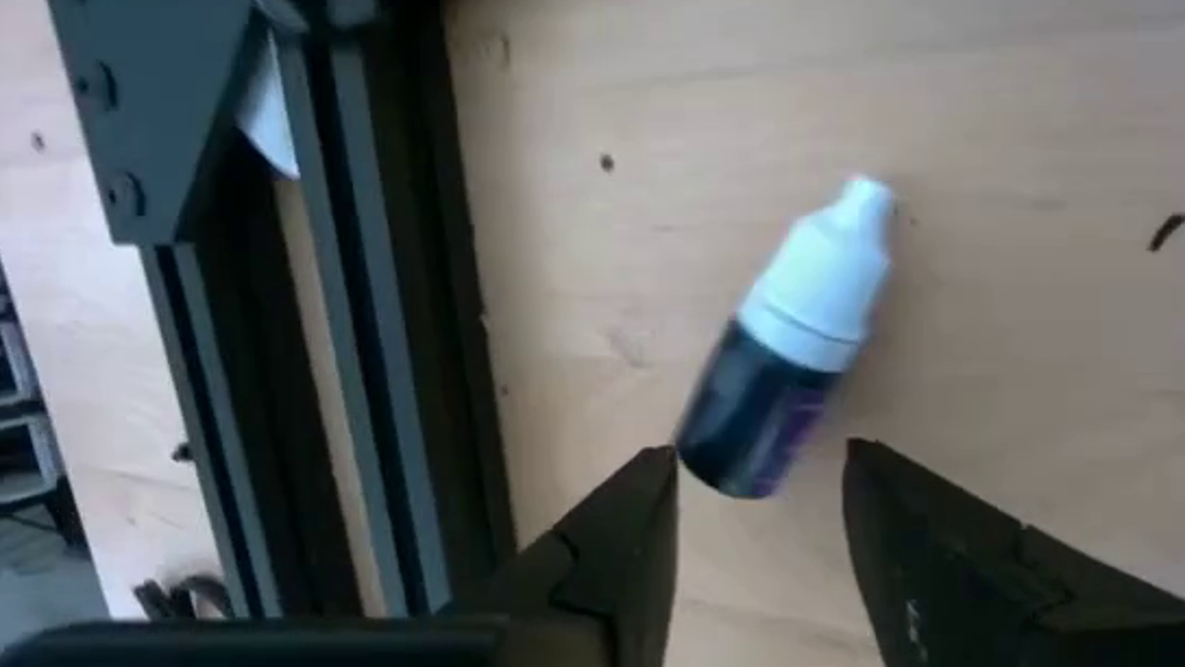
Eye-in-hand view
Q1. What's the distance to the white cap @ [807, 306] from the camera position (millimeters)? Answer in a sentence.
A1. Its depth is about 93 mm.

Q2. How wide should I open the fingers to get around the white cap @ [807, 306] (millimeters)? Tell me briefly.
A2. Close to 15 mm.

Q3. Along its longest axis, how long is the white cap @ [807, 306] (millimeters)? Tell me briefly.
A3. 26 mm, roughly.

